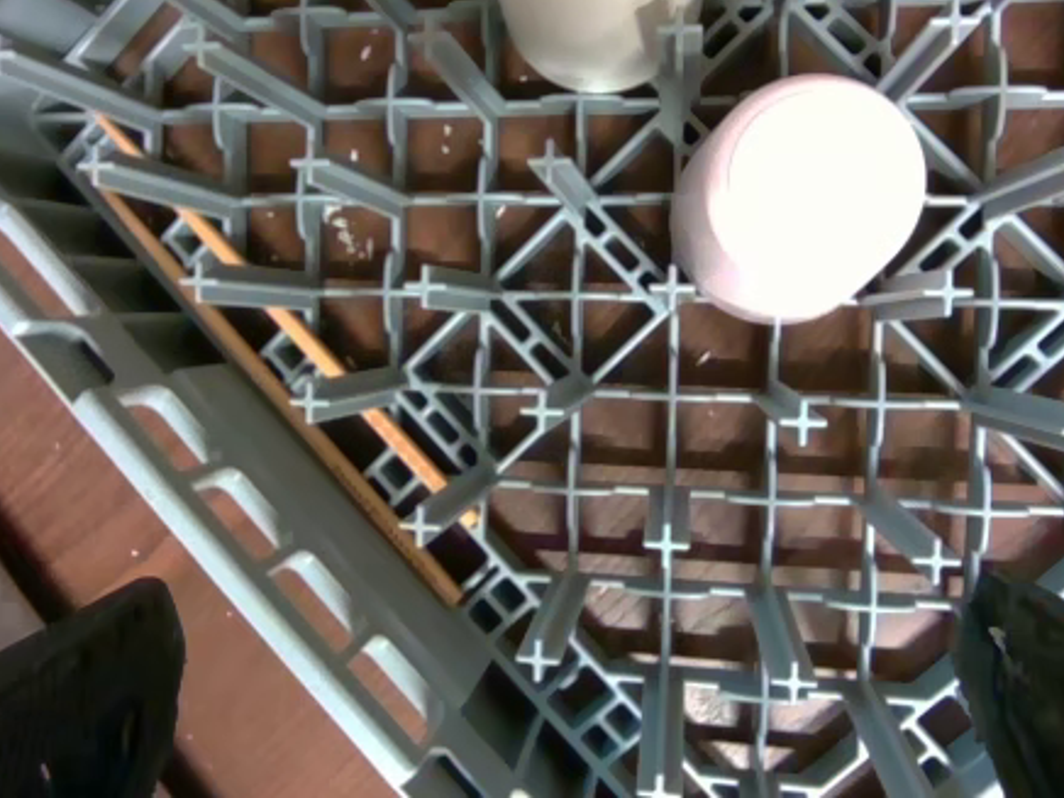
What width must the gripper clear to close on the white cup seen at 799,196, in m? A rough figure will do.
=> 0.07
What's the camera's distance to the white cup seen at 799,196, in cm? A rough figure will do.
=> 21
